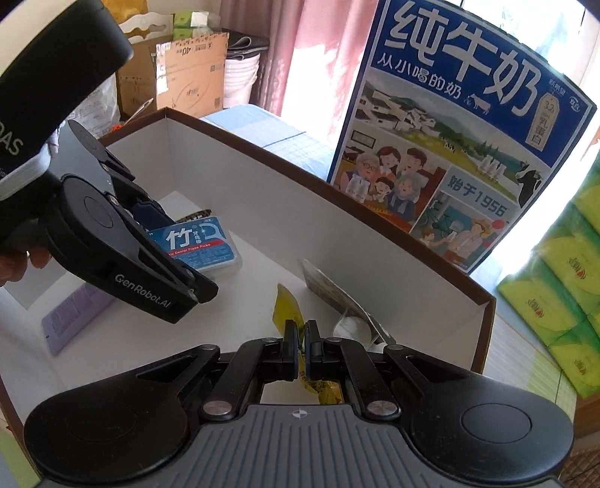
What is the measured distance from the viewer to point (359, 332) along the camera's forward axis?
214 millimetres

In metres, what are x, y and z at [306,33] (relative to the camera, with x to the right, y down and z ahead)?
(0.033, -1.065, 1.012)

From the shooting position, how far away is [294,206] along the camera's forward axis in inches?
8.56

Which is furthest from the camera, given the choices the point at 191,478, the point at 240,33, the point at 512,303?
the point at 240,33

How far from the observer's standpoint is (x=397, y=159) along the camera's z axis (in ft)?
0.865

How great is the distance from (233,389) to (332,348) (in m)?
0.047

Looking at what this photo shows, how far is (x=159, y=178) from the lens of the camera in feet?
0.944

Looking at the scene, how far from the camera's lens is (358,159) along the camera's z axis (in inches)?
11.19

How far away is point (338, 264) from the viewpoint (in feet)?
0.749

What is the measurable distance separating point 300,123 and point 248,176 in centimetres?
132.1

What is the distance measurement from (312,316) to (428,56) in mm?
259

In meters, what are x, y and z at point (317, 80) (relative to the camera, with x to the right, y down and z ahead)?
(0.085, -0.877, 1.175)

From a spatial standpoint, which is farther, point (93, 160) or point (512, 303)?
point (512, 303)

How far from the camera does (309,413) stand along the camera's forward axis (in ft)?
0.182

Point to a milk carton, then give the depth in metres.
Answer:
[461, 150], 0.224 metres

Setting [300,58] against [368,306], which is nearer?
[368,306]

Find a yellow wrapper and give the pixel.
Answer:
(287,310)

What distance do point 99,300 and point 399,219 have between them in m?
0.329

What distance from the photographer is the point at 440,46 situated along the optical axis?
16.3cm
